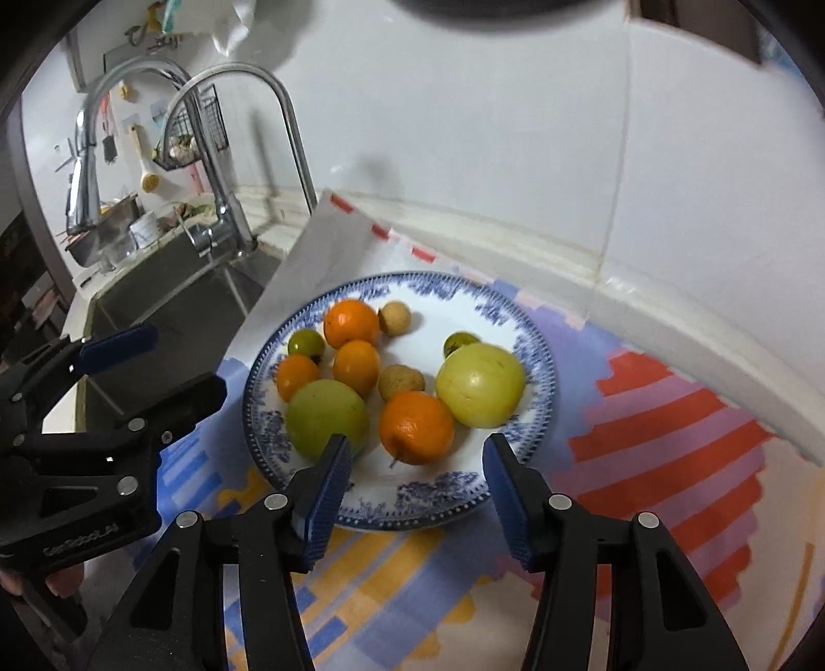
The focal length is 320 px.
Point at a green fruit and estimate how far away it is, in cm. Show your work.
Pixel: (479, 381)
Edge pixels: (442, 366), (517, 403)
Apparent span = √((517 − 442)² + (403 − 366)²) = 84 px
True span ≈ 4.6 cm
Depth = focal length × true span / apparent span = 320 × 4.6 / 84 = 17.5 cm
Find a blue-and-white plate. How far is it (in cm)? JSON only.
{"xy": [405, 497], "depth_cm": 15.5}
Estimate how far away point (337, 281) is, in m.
0.282
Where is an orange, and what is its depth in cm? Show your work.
Pixel: (416, 429)
Edge pixels: (379, 428), (454, 428)
Apparent span = 454 − 379 = 75 px
True span ≈ 3.8 cm
Depth = focal length × true span / apparent span = 320 × 3.8 / 75 = 16.2 cm
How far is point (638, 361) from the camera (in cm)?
19.9
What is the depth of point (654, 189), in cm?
14.0
